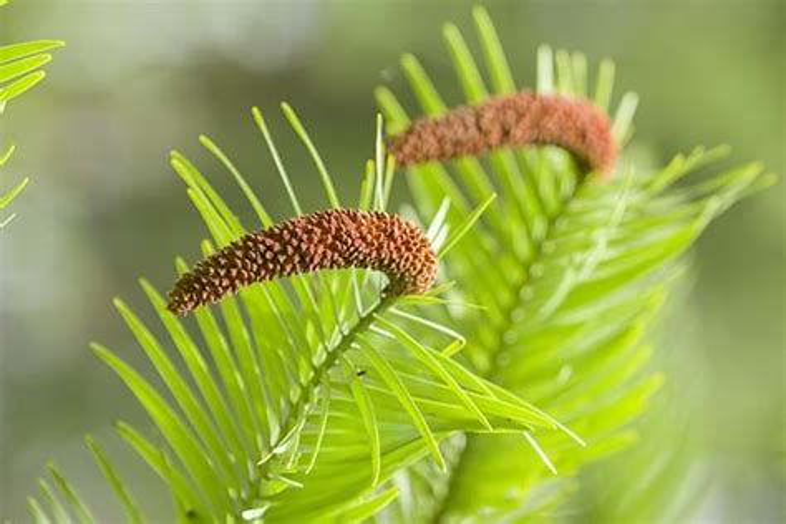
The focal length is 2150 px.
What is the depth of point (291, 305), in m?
0.474
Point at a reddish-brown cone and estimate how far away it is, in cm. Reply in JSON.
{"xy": [314, 256], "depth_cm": 41.7}
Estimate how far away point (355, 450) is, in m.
0.459
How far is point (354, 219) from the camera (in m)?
0.424
